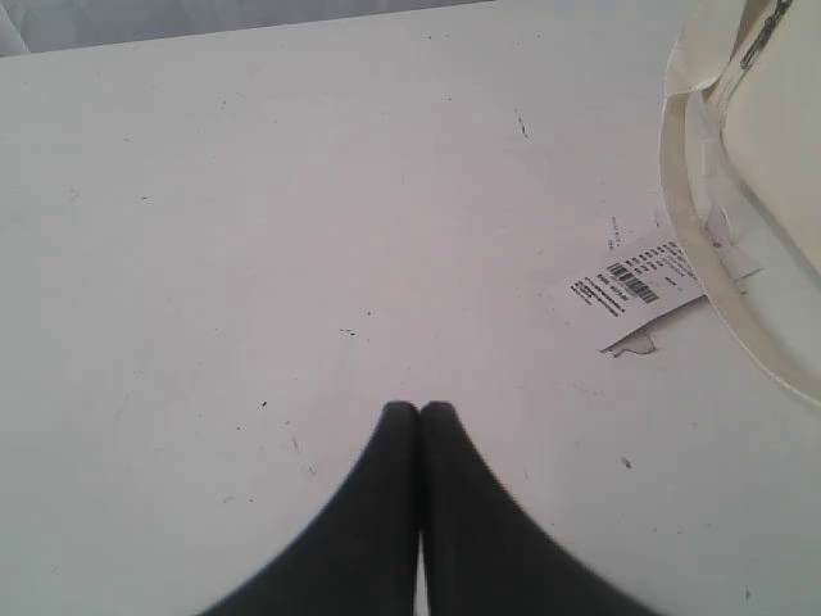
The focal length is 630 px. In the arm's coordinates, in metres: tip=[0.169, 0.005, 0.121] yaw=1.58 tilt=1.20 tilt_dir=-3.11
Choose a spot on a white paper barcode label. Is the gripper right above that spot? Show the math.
White paper barcode label: at (635, 289)
Where the gripper would land: below the picture
Gap right in the picture ~ 0.110 m
Gap up in the picture ~ 0.174 m
Picture right, in the arm's axes = (cos(yaw), sin(yaw)) = (cos(1.58), sin(1.58)) = (-0.009, 1.000)
Picture up, in the arm's axes = (-sin(yaw), cos(yaw)) = (-1.000, -0.009)
Move = gap right * picture right + gap up * picture up = 0.110 * (-0.009, 1.000) + 0.174 * (-1.000, -0.009) = (-0.175, 0.108) m
New position = tip + move = (0.169, 0.005) + (-0.175, 0.108) = (-0.006, 0.113) m
Distance to move = sqrt((-0.175)**2 + 0.108**2) = 0.206 m
Lined up (within 0.02 m)? 0.206 >= 0.02, so no
